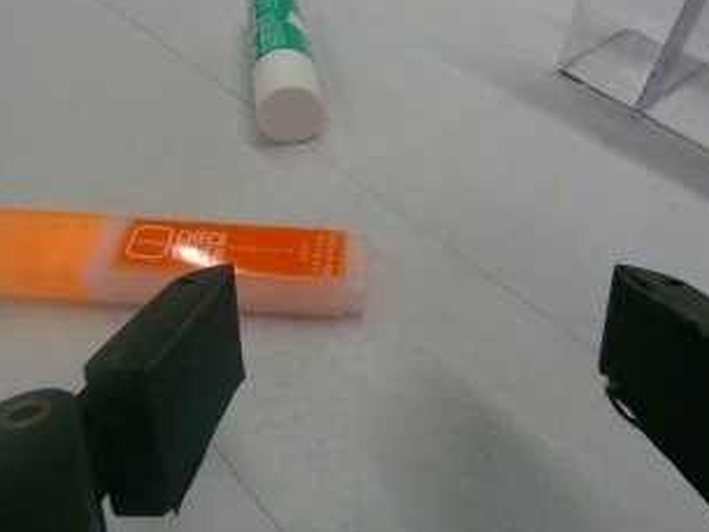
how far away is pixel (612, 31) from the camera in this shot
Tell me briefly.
The depth of pixel (612, 31) is 20.9 cm.
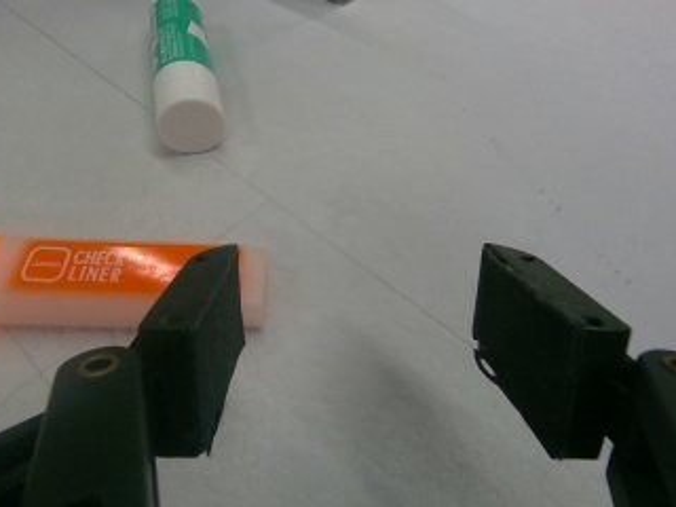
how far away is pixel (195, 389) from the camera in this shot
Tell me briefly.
The depth of pixel (195, 389) is 6.9 cm.
